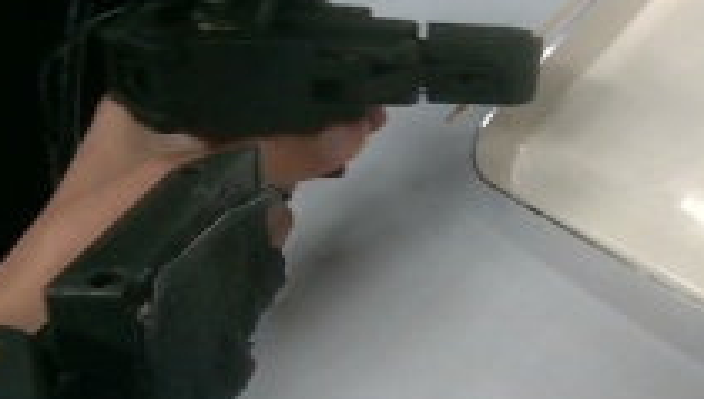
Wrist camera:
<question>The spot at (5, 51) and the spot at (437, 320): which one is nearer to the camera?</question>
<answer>The spot at (437, 320)</answer>
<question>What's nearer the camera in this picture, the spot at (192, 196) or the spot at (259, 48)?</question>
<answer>The spot at (192, 196)</answer>
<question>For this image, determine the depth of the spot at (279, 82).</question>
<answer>0.234 meters</answer>
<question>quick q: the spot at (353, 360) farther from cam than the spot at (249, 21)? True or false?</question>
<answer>True</answer>
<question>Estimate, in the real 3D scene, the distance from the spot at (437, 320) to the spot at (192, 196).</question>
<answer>0.192 meters</answer>
